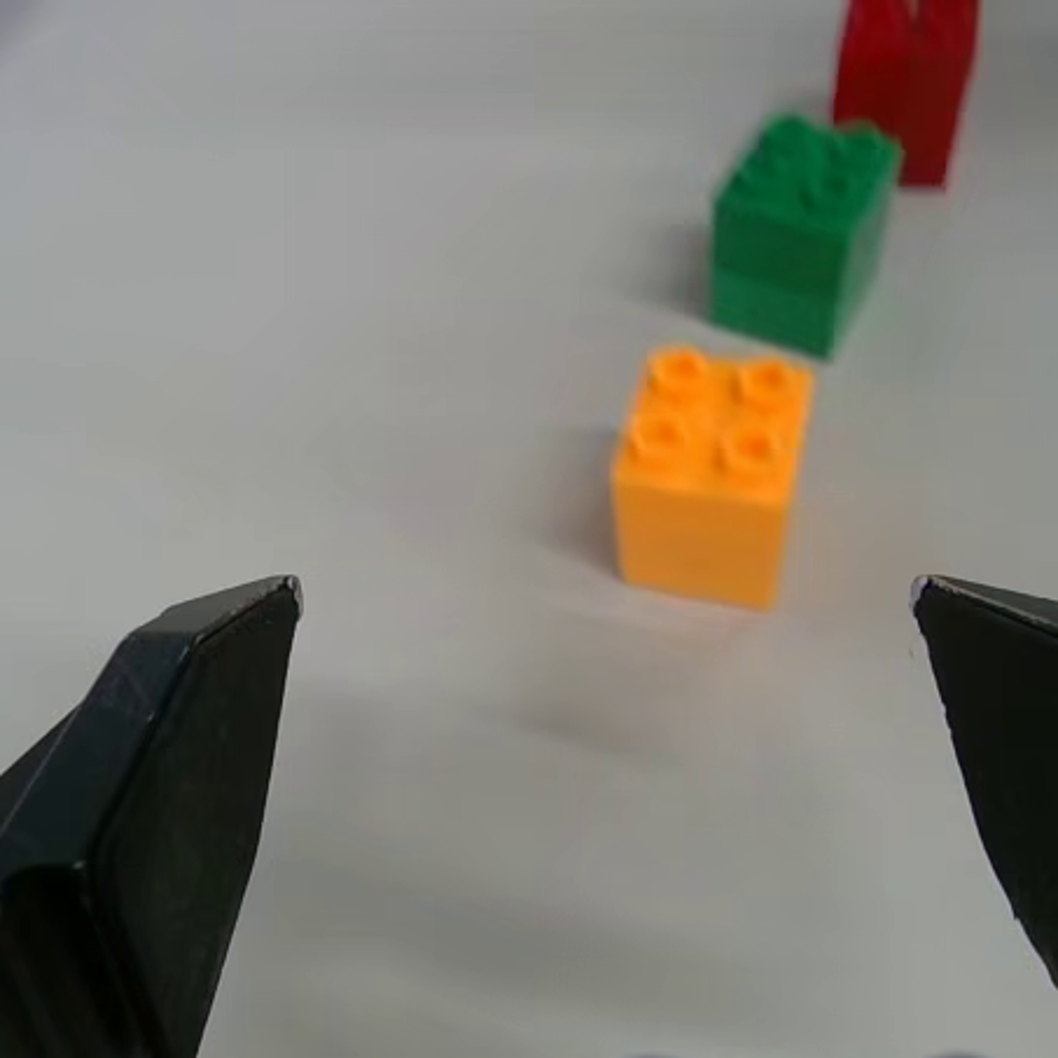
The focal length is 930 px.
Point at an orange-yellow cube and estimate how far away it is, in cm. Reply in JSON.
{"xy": [708, 454], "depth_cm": 15.5}
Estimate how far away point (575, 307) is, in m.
0.22
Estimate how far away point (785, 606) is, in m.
0.17
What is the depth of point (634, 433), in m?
0.16
